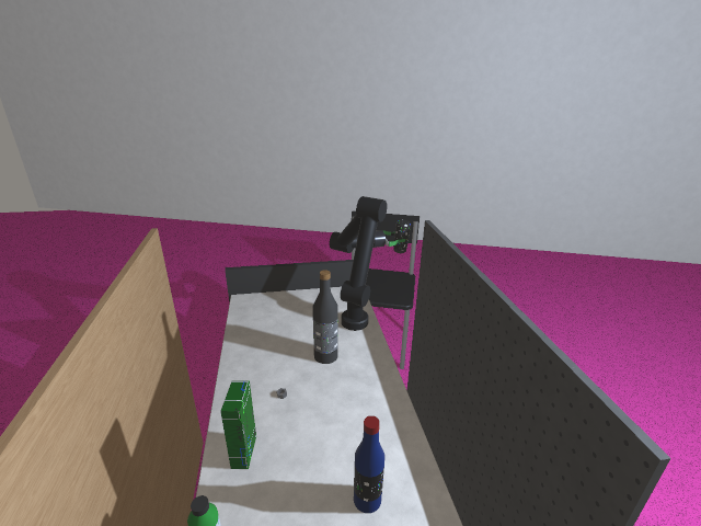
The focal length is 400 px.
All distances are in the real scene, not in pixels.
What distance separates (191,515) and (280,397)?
40.5cm

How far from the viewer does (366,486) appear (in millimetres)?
784

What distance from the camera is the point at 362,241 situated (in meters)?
1.327

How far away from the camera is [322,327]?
1.171 meters

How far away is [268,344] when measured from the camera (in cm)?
131.3

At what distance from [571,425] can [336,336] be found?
0.642 m

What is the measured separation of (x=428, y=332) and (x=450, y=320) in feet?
0.812

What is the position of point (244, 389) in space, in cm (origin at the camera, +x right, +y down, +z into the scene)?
(-23.5, 28.1, 88.1)

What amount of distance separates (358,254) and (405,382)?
1271 millimetres

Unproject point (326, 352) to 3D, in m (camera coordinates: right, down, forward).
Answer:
(-0.072, 0.272, 1.212)

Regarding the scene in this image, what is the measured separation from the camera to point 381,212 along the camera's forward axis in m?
1.316

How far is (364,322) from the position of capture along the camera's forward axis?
1.384 m

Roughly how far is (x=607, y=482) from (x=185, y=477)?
4.905ft

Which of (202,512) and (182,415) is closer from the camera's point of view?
(202,512)

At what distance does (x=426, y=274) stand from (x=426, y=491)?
904 millimetres

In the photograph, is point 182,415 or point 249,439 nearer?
point 249,439

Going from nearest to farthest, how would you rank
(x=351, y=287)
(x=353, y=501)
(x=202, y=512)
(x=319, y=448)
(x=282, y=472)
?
(x=202, y=512)
(x=353, y=501)
(x=282, y=472)
(x=319, y=448)
(x=351, y=287)

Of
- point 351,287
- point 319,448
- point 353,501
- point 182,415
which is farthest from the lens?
point 182,415

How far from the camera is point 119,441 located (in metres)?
1.021

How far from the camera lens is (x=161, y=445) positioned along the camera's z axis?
4.380ft

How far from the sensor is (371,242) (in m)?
1.334

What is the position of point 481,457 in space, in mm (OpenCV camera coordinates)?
(414, 615, 1257)

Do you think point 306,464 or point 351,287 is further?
point 351,287
